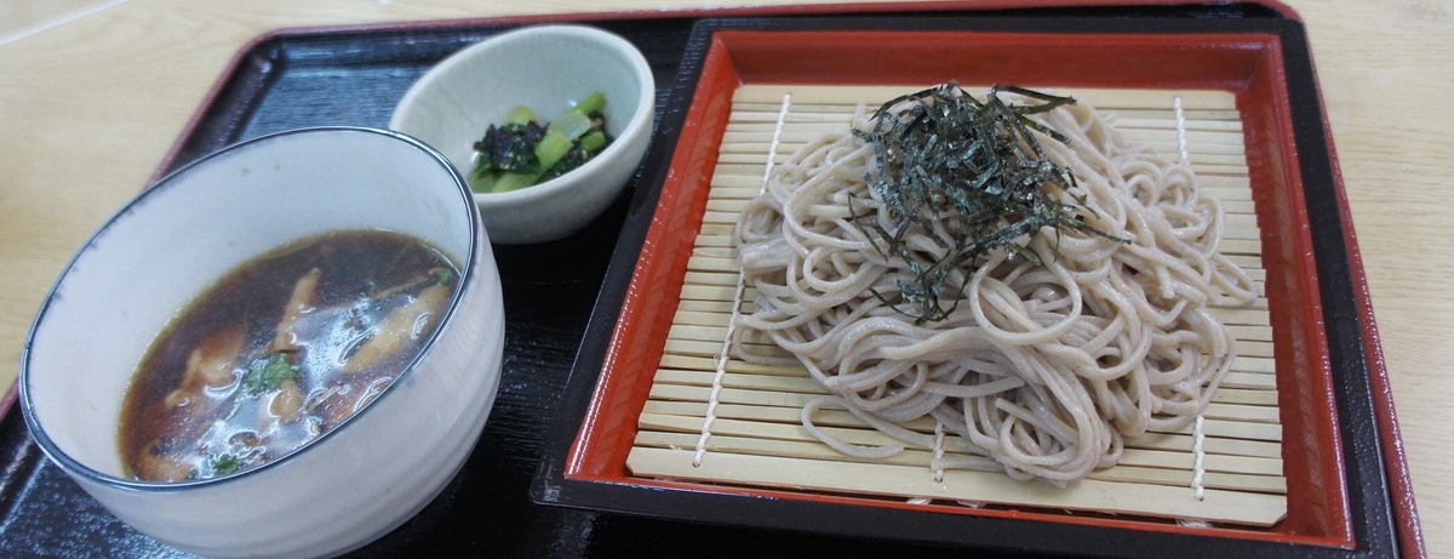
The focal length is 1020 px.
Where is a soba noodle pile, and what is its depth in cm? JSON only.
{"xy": [1012, 312], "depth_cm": 29.2}
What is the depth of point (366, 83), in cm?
45.9
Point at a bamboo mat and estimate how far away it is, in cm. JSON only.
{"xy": [906, 474], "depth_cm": 28.9}
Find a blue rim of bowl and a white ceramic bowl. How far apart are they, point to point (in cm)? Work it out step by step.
Blue rim of bowl: at (305, 445), depth ≈ 23.1 cm
White ceramic bowl: at (545, 92), depth ≈ 41.5 cm
Gap across the image ≈ 11.5 cm
Depth gap = 41.5 − 23.1 = 18.4 cm
Straight-line distance = √(gap across the image² + depth gap²) = √(11.5² + 18.4²) = 21.7 cm
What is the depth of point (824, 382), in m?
0.31
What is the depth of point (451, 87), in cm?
39.8
